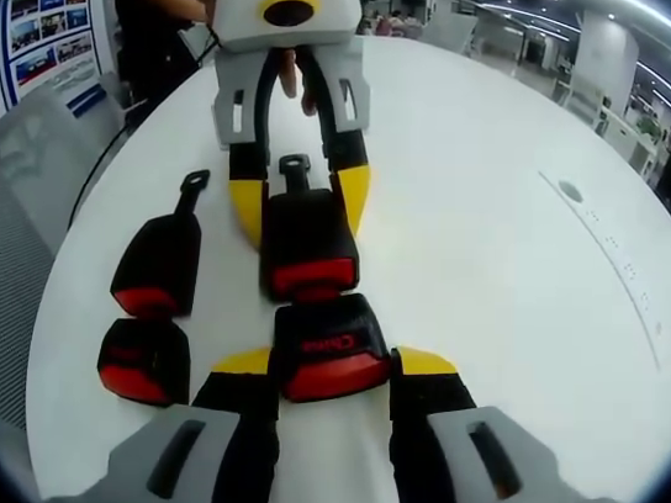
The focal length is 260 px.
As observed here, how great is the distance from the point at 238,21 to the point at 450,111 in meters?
0.355

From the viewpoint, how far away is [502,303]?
0.467ft

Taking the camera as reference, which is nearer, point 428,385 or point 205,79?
point 428,385

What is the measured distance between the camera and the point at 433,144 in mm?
265

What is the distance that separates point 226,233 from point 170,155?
0.592 feet

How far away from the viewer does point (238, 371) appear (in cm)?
8.4

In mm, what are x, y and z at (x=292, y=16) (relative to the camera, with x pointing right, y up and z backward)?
(-19, 109, -84)

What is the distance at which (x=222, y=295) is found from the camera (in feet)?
0.480

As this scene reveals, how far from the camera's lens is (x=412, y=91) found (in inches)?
15.19

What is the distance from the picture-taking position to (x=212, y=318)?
5.36 inches

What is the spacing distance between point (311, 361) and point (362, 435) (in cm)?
4.7

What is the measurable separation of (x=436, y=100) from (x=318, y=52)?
13.12 inches

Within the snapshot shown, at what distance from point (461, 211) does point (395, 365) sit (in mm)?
149

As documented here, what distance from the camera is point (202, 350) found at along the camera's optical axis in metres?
0.123

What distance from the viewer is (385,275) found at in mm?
158

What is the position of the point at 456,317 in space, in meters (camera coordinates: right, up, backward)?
(0.072, -0.039, -0.139)

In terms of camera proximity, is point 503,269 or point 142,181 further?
point 142,181

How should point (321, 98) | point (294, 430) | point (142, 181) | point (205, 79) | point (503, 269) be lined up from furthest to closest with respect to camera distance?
point (205, 79) > point (142, 181) > point (503, 269) > point (321, 98) > point (294, 430)

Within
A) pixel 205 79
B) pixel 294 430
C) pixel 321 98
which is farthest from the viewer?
pixel 205 79

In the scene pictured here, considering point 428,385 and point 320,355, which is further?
point 320,355

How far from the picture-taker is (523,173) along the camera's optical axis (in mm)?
239

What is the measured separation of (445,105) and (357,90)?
308mm

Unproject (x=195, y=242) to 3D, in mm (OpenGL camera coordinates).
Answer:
(-92, 5, -154)
